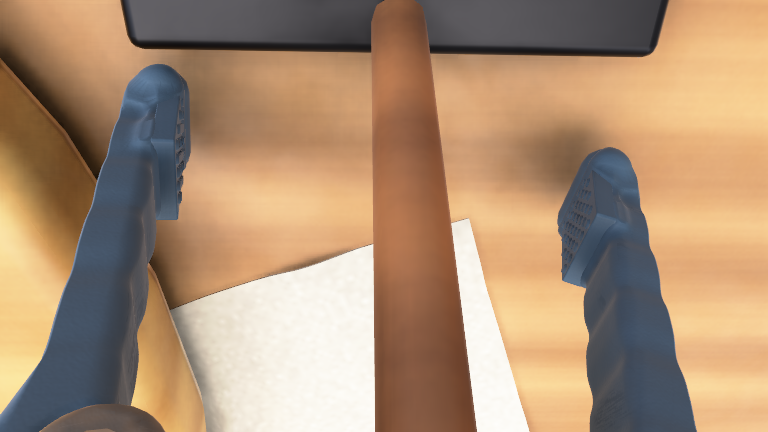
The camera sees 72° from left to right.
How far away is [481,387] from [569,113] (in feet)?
0.436

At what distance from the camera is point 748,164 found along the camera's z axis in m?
0.196

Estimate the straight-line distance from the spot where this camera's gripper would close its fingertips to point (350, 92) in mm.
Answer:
23

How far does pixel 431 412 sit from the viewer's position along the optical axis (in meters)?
0.077

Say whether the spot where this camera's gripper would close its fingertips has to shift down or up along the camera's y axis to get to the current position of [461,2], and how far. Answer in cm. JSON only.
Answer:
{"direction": "up", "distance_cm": 3.9}

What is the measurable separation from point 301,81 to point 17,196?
8.9cm

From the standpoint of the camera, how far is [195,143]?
0.609 ft

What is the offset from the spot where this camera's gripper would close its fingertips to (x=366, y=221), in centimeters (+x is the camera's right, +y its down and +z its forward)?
(-0.8, 2.4, 2.7)

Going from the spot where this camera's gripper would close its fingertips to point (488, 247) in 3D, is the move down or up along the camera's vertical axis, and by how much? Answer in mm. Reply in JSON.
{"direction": "down", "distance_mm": 34}

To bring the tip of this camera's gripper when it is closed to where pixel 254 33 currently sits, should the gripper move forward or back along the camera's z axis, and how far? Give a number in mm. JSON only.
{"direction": "back", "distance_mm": 21}

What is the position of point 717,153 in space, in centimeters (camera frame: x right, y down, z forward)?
(12.2, -2.3, 19.4)

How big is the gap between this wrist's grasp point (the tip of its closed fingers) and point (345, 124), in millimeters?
19

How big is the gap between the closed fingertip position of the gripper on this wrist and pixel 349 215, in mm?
37

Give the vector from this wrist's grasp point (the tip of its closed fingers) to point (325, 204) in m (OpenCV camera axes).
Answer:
(-0.023, 0.018, 0.023)

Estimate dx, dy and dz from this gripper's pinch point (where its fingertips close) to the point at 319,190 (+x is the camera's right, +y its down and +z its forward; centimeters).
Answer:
(-2.5, 1.2, 2.0)

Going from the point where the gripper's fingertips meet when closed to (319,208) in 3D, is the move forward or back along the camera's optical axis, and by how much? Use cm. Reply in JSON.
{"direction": "forward", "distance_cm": 2.4}

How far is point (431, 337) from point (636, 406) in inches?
1.63

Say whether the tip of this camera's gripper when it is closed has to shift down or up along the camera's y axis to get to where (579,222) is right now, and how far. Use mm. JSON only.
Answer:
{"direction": "down", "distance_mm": 24}

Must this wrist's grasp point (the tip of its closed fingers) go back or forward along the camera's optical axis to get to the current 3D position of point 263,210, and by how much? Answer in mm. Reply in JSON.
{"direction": "forward", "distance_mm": 24}

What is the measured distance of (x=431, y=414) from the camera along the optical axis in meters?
0.077
